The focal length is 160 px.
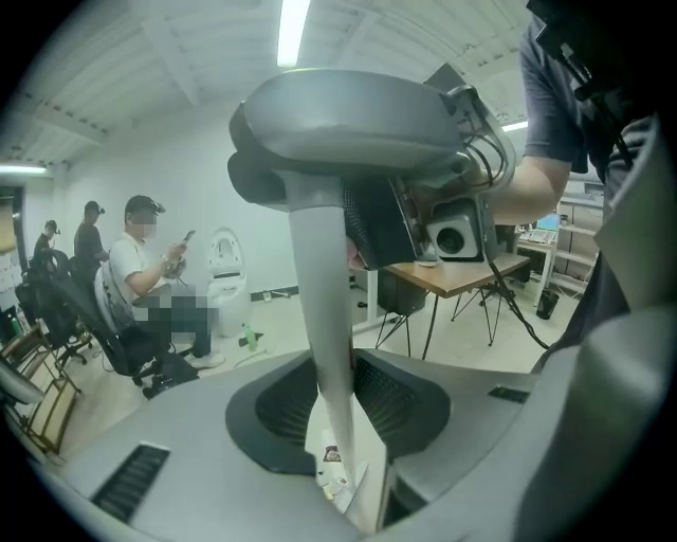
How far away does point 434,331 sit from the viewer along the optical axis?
4.020 feet

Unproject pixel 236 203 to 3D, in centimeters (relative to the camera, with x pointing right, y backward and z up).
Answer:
(-113.3, -165.4, 72.8)

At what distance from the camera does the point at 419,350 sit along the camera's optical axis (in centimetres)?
104.7

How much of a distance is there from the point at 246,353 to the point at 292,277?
1130mm

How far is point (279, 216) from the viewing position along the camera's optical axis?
1.855 metres

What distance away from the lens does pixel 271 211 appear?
5.935 feet

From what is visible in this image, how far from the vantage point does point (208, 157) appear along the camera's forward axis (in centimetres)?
139.6

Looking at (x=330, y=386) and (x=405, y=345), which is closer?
(x=330, y=386)

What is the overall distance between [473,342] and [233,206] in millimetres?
2784

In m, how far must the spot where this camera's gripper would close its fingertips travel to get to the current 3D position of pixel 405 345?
1.305

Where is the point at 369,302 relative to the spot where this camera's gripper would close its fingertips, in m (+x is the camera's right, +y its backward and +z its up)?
(0.306, -1.189, -0.259)

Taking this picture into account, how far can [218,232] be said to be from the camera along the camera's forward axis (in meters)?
1.487

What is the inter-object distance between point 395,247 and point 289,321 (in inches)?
65.17

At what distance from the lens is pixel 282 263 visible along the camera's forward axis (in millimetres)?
2006

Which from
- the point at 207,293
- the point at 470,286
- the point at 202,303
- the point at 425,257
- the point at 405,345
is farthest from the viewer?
the point at 207,293

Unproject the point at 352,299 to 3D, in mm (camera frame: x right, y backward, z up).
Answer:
(256, -1953, -424)

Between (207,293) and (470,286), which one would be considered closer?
(470,286)

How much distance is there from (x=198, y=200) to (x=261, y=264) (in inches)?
43.99

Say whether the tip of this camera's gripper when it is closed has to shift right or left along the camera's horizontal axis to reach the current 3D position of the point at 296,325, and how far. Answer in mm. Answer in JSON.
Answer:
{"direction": "left", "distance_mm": 362}

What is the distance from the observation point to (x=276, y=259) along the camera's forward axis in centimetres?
197.0

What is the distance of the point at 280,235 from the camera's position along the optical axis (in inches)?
75.38

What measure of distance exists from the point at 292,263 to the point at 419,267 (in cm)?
166.6

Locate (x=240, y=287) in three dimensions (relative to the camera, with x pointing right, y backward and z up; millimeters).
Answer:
(-935, -1490, -228)

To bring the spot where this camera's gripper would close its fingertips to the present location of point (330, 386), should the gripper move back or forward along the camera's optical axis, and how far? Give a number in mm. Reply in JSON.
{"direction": "back", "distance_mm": 36}

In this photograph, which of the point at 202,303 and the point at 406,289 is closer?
the point at 202,303

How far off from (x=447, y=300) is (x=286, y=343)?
6.144 ft

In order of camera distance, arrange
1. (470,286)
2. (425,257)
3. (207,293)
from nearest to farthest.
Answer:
(425,257), (470,286), (207,293)
